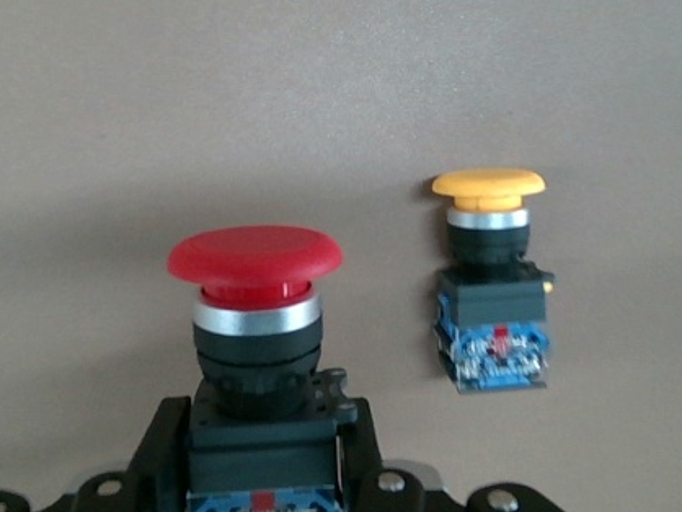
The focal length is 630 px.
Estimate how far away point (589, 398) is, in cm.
25.4
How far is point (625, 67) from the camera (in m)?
0.243
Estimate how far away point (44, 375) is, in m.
0.247
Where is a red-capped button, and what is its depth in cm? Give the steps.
Location: (248, 268)
Edge pixels: (172, 273), (340, 262)
Size in the image = √((340 − 172)² + (273 − 262)²) = 168 px
Actual size ≈ 3.6 cm
Depth = focal length × actual size ÷ size in the image = 630 × 3.6 ÷ 168 = 13.5 cm
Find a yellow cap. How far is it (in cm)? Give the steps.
Location: (477, 189)
Edge pixels: (433, 189), (544, 189)
Size in the image = 544 − 433 = 111 px
Actual size ≈ 3.8 cm
Depth = focal length × actual size ÷ size in the image = 630 × 3.8 ÷ 111 = 21.6 cm
